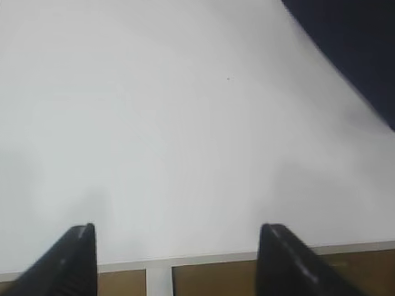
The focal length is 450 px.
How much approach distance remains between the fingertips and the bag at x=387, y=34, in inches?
9.8 in

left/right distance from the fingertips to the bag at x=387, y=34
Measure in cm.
16.1 cm to the right

